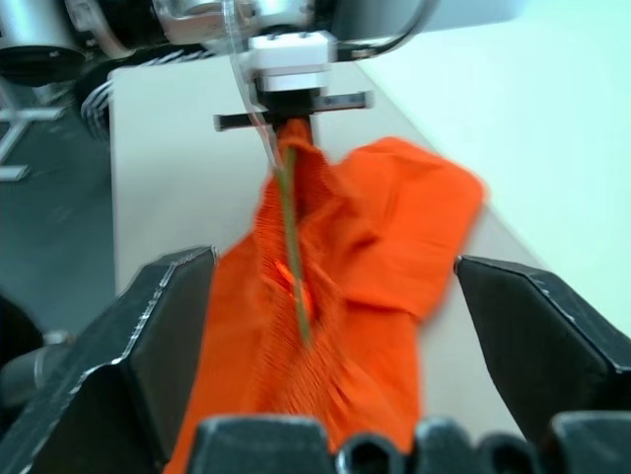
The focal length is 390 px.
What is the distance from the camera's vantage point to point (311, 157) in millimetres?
257

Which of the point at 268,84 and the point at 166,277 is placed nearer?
the point at 166,277

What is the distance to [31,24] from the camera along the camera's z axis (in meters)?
0.270

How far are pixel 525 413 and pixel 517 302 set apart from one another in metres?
0.021

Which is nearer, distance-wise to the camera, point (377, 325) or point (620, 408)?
point (620, 408)

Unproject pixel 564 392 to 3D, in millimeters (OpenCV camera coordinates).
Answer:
(43, 26, 64)

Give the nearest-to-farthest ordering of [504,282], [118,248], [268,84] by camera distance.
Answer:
[504,282]
[268,84]
[118,248]

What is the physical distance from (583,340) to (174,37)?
1.100 feet

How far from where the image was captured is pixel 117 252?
34.1 cm

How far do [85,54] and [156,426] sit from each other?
32.9 cm

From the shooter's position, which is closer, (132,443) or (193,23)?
(132,443)

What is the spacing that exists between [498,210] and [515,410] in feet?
1.089

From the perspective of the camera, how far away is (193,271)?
8.3cm

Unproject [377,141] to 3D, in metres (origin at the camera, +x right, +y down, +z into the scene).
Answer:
(0.071, -0.101, 0.413)

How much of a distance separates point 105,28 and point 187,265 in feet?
0.969

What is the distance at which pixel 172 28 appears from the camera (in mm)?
297

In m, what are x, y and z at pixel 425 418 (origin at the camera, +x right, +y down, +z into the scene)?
(0.070, 0.109, 0.232)

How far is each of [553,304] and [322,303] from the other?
0.182 metres

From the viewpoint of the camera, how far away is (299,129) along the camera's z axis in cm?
25.9

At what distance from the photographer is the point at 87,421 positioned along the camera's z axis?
0.176ft

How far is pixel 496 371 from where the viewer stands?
0.082 m

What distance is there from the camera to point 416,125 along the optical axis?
0.476 m

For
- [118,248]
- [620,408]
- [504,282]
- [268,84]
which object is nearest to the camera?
[620,408]
